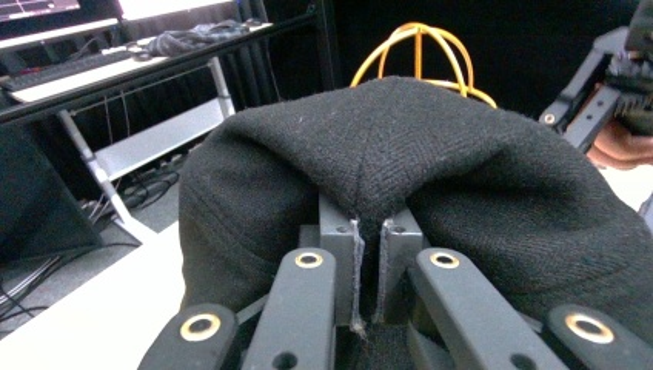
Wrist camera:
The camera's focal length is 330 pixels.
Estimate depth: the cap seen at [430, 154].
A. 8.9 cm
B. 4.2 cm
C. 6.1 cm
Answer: A. 8.9 cm
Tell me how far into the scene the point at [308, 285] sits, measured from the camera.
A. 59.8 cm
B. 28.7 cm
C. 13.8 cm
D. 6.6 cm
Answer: D. 6.6 cm
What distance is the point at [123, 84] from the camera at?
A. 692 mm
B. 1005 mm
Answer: B. 1005 mm
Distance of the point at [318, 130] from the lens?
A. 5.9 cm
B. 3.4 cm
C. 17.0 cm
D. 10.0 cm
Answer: D. 10.0 cm
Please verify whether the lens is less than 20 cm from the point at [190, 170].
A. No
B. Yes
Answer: B. Yes
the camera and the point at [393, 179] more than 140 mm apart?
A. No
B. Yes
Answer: A. No
